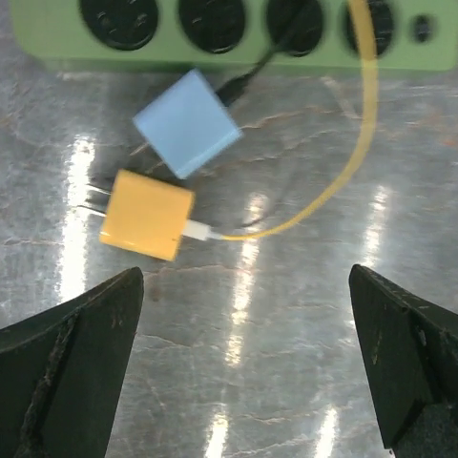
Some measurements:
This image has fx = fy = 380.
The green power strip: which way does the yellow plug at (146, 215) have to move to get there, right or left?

Right

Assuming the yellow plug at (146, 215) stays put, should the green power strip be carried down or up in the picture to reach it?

Down

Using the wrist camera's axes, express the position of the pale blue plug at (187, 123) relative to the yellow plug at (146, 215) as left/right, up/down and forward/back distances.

Right: 2.3 centimeters, then up: 4.7 centimeters, then back: 0.7 centimeters

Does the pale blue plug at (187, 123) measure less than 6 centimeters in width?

Yes

